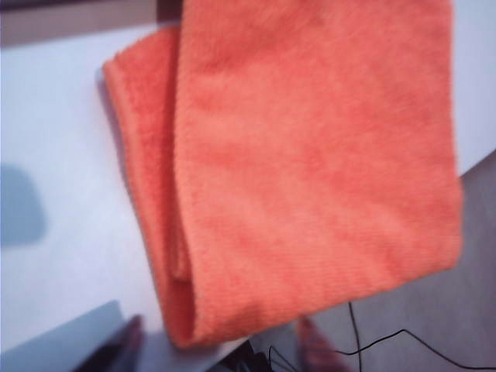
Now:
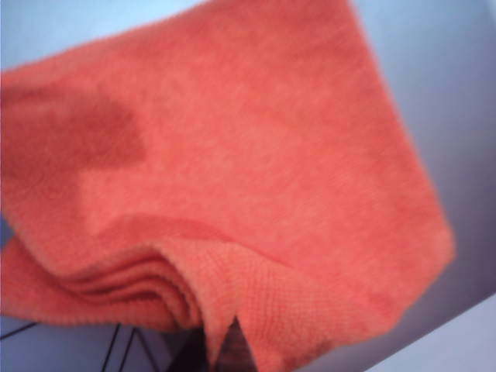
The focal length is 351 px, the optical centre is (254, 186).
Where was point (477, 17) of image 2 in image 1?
out of view
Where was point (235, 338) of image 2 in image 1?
on the gripper
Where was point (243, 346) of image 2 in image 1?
on the gripper
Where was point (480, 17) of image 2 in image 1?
out of view
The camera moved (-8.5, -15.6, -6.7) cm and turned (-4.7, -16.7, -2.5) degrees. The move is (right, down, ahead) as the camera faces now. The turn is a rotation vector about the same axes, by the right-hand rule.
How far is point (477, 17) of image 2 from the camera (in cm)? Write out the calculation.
Same point in image 1: out of view, so can't triangulate
Depth ~ 19.1 cm
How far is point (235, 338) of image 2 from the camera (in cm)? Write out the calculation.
Same point in image 1: it moves with the camera, so can't triangulate
Depth ~ 8.5 cm
